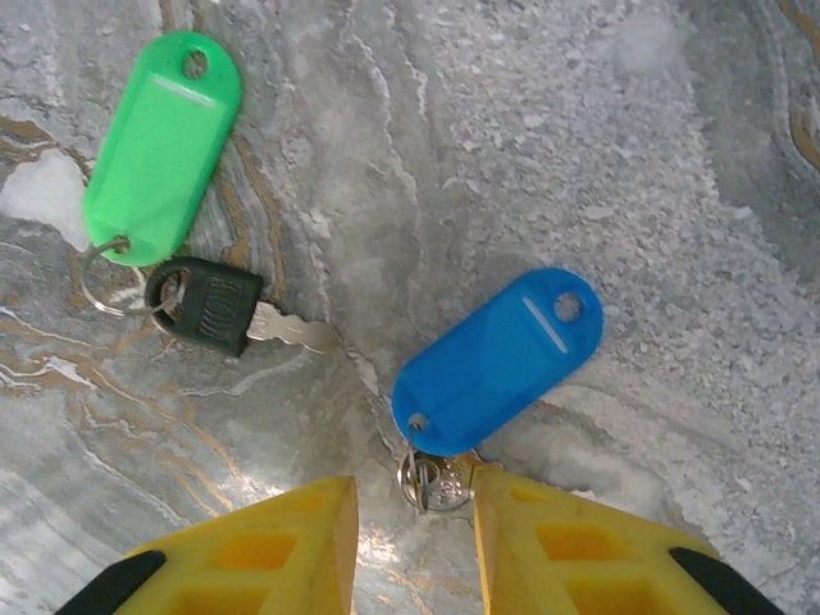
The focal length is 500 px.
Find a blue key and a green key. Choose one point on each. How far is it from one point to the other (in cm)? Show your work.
Blue key: at (505, 355), depth ≈ 10.1 cm
Green key: at (174, 115), depth ≈ 9.9 cm
Difference across the image ≈ 8.1 cm
Depth difference = 10.1 - 9.9 = 0.2 cm
Total distance = sqrt(difference across the image^2 + depth difference^2) = sqrt(8.1^2 + 0.2^2) = 8.1 cm
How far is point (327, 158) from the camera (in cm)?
10.3
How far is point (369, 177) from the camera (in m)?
0.103
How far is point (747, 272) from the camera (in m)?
0.103
